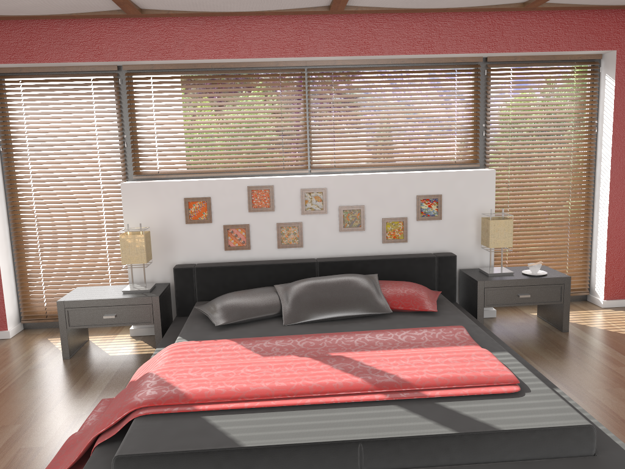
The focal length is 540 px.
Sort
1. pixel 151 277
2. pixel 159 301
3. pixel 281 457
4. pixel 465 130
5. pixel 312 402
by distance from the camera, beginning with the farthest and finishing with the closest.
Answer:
pixel 465 130 > pixel 151 277 > pixel 159 301 > pixel 312 402 > pixel 281 457

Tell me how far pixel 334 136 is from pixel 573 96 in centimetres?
205

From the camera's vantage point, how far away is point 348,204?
166 inches

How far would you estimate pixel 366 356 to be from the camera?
274 centimetres

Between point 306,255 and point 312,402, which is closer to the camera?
point 312,402

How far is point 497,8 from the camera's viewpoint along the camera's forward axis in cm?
390

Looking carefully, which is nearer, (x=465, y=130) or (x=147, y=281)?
(x=147, y=281)

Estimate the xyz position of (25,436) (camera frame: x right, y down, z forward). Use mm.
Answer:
(-1466, 1032, 2769)

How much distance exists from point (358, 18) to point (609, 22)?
198 cm

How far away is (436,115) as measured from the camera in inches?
175

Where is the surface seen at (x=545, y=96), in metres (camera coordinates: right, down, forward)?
(1.92, -1.14, 4.46)

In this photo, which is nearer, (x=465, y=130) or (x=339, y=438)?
(x=339, y=438)

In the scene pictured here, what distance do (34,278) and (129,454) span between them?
9.86 feet

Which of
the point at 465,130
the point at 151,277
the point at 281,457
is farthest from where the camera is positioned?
the point at 465,130

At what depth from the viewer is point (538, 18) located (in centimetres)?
420

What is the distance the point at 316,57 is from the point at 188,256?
1824 millimetres

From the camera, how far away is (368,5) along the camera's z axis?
12.3 ft

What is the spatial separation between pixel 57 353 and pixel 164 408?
204 cm

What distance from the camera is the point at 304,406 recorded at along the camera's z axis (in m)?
2.33

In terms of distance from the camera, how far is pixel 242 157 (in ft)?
14.4

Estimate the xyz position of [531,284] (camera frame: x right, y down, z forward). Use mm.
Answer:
(1603, 363, 3953)

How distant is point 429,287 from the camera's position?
4.17 metres

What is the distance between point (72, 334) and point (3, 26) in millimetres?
2302
